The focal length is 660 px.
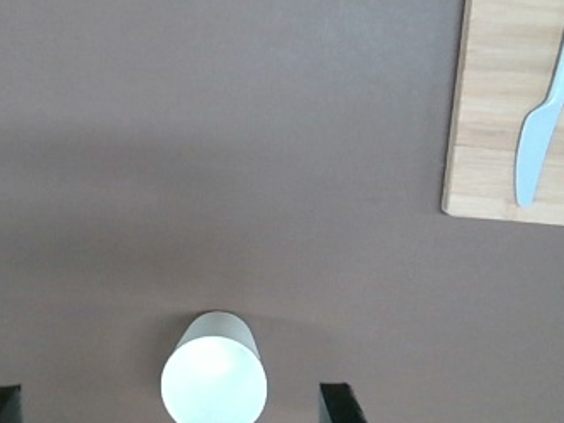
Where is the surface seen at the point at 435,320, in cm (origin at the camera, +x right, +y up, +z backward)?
(12.3, -8.7, -55.4)

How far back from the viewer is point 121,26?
0.497 meters

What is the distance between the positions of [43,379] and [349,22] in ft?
1.276

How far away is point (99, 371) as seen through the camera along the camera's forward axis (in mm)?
554

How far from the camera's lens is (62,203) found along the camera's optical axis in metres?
0.523

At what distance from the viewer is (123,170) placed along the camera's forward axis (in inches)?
20.46

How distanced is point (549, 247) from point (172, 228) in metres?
0.300

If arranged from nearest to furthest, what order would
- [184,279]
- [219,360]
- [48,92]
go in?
[219,360], [48,92], [184,279]

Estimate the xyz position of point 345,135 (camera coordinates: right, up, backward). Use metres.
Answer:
(0.049, 0.060, -0.521)

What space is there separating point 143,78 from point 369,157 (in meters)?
0.188

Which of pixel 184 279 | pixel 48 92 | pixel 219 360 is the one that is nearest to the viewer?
pixel 219 360

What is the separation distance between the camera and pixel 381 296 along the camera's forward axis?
21.60 inches

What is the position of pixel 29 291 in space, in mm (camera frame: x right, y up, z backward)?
(-211, -67, -537)

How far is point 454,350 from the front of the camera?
56.0cm

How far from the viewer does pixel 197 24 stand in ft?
1.637

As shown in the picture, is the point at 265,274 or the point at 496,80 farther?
the point at 265,274

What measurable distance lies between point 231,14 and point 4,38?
0.182m

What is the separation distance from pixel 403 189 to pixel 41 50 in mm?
307

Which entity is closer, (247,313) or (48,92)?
(48,92)

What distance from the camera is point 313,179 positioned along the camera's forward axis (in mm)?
527

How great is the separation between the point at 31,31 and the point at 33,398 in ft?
1.018

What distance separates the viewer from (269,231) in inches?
21.04

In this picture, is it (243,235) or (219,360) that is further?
(243,235)
